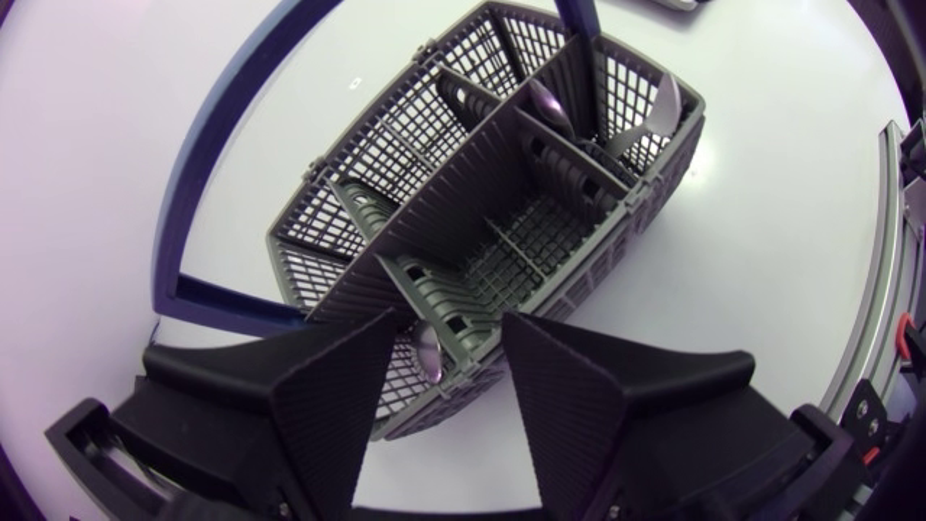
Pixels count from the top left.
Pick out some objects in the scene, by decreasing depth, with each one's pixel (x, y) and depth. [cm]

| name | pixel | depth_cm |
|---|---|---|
| metal spoon | [424, 339] | 14.7 |
| metal spoon | [544, 100] | 14.5 |
| metal spoon | [664, 116] | 12.0 |
| blue plastic frame | [233, 104] | 6.1 |

